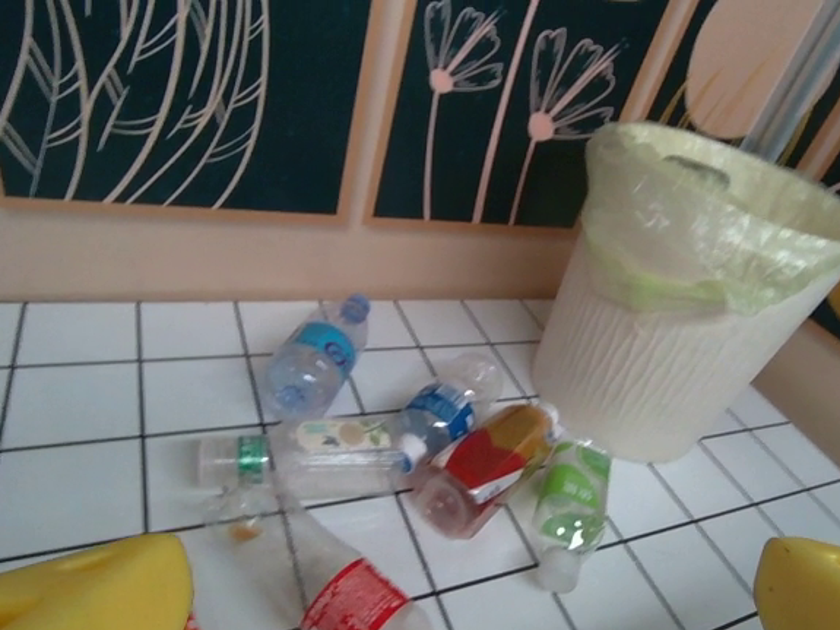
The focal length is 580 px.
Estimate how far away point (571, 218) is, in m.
0.82
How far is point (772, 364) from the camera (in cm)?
88.8
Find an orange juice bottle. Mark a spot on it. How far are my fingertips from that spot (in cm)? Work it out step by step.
Where the fingertips would meet: pixel (473, 564), depth ≈ 9.4 cm
Orange juice bottle: pixel (465, 483), depth ≈ 46.8 cm
Forward = object depth - fingertip depth = 46.8 - 9.4 = 37.4 cm
Right of the fingertips ≈ -0.1 cm
Down from the fingertips ≈ 7.0 cm
Straight-line distance = √(forward² + right² + down²) = √(37.4² + (-0.1)² + 7.0²) = 38.0 cm
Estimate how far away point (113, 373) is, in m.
0.54
